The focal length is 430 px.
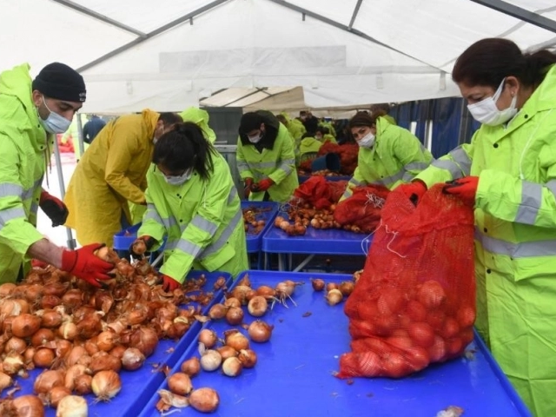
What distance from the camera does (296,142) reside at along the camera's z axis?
336 inches

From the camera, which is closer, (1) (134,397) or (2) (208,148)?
(1) (134,397)

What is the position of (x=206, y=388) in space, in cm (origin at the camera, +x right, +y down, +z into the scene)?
(-24, 60, 143)

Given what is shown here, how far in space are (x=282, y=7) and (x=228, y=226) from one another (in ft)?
12.0

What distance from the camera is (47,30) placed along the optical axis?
4.35 m

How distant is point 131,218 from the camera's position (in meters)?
4.58

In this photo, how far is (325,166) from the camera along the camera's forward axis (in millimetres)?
7674

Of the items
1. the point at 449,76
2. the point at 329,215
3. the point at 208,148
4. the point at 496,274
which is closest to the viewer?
the point at 496,274

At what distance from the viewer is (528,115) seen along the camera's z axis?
5.49ft

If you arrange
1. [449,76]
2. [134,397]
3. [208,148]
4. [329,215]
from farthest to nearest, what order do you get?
1. [449,76]
2. [329,215]
3. [208,148]
4. [134,397]

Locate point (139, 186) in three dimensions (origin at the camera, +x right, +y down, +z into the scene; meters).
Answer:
(-1.38, -0.22, 4.23)

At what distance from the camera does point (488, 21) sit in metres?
3.69

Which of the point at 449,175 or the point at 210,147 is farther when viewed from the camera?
the point at 210,147

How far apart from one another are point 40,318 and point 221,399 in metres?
0.81

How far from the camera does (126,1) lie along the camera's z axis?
419 centimetres

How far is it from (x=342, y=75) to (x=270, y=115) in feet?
3.10

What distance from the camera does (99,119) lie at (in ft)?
32.7

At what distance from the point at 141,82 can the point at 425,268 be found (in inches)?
179

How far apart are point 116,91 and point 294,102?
6.34 metres

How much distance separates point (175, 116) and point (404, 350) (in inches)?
103

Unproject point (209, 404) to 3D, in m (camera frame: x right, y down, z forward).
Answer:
(-0.22, 0.63, 1.37)

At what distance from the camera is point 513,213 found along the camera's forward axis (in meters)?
1.54

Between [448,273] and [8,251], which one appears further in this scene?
[8,251]
